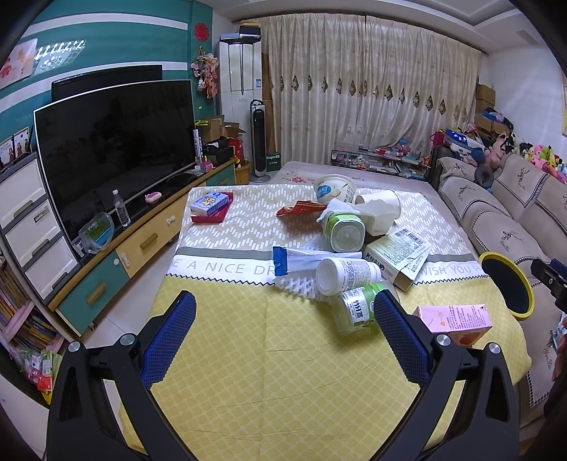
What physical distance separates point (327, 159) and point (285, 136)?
0.658 m

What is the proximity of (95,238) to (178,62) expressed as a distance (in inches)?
72.89

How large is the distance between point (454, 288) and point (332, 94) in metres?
2.805

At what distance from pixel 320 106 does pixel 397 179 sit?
4.397 ft

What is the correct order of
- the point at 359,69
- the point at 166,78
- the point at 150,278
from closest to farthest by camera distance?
the point at 150,278 → the point at 166,78 → the point at 359,69

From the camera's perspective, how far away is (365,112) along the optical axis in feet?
7.816

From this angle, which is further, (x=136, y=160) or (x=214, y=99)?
(x=214, y=99)

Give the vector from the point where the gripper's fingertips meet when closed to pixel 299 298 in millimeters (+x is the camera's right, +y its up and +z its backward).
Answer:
(24, -52, -152)

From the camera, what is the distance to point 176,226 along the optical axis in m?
1.482

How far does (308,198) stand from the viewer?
501 millimetres

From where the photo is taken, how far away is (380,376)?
0.604 feet

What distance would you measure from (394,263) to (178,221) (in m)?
1.533

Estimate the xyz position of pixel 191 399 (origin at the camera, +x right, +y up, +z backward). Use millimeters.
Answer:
(-93, -172, -164)

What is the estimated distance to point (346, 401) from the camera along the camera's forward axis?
0.545 ft

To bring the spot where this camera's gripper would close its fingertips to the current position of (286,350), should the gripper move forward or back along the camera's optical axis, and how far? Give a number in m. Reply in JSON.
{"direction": "forward", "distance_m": 0.090}

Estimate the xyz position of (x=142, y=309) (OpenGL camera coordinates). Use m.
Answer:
(-0.813, -0.439, -1.033)

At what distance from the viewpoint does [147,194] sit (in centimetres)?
135.4

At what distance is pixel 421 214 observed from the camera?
1.500 feet

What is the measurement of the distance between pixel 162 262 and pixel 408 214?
4.807ft

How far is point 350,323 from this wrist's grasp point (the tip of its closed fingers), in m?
0.123

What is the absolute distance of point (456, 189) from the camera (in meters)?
1.463

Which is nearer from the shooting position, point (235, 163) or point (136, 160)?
point (136, 160)

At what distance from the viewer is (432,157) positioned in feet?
6.982

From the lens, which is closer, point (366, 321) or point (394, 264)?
point (366, 321)

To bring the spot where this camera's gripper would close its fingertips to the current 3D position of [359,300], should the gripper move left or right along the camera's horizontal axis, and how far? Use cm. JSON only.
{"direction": "right", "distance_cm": 8.5}

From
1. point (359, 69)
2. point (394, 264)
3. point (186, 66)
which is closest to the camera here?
point (394, 264)

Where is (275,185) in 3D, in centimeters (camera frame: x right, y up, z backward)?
(-1.4, 11.6, -52.1)
